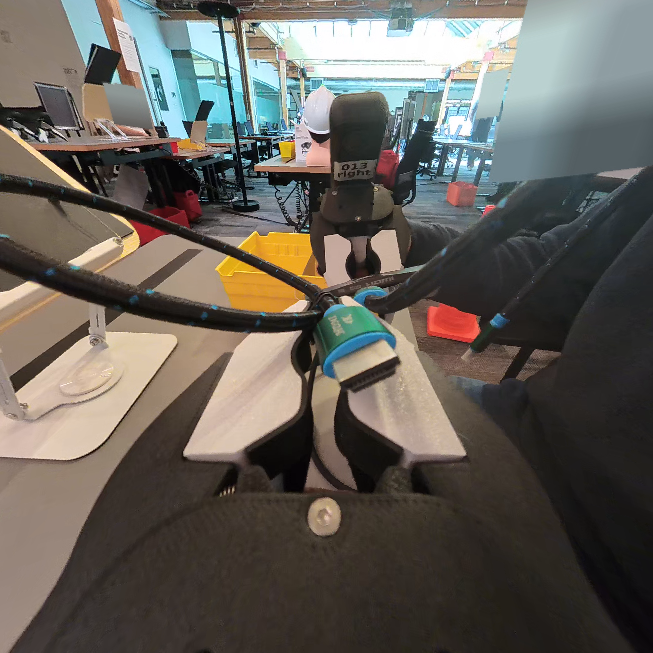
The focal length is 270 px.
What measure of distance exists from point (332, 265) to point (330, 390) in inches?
8.24

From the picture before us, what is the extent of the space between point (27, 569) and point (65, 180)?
1.487 feet

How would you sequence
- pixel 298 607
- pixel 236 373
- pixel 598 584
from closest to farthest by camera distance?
pixel 298 607
pixel 236 373
pixel 598 584

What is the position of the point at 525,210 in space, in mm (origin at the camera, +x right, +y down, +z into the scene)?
(52, -31, 72)

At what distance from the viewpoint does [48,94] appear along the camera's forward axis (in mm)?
2341

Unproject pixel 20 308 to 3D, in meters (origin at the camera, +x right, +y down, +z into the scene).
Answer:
(-0.290, -0.017, 0.260)

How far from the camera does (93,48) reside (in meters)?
1.791

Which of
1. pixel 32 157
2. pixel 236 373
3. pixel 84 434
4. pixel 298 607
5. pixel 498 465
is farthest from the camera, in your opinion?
pixel 32 157

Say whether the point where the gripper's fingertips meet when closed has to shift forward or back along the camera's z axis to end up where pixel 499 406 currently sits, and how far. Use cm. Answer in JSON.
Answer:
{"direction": "forward", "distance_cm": 23.5}

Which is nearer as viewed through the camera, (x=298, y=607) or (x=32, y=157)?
(x=298, y=607)

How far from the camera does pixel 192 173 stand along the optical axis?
317.5 cm

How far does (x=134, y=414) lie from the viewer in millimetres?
359

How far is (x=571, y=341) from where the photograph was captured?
0.287 meters

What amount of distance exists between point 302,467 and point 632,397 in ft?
0.989

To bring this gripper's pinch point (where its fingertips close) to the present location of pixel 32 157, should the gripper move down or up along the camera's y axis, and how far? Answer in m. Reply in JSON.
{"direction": "up", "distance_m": 0.215}

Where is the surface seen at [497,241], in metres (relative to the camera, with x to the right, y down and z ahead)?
(0.048, -0.024, 0.077)

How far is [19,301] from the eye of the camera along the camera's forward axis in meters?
0.255

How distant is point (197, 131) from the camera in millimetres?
3202

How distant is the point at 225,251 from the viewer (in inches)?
5.89

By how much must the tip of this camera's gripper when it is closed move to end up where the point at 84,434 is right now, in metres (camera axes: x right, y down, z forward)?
(-0.294, 0.142, 0.189)

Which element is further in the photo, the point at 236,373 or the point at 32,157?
the point at 32,157

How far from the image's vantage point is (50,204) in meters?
0.346

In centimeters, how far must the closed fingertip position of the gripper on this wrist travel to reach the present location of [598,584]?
30.9

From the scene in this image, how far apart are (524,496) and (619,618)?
0.291 metres

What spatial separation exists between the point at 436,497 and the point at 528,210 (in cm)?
7.4

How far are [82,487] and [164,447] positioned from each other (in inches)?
13.43

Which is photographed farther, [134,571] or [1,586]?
[1,586]
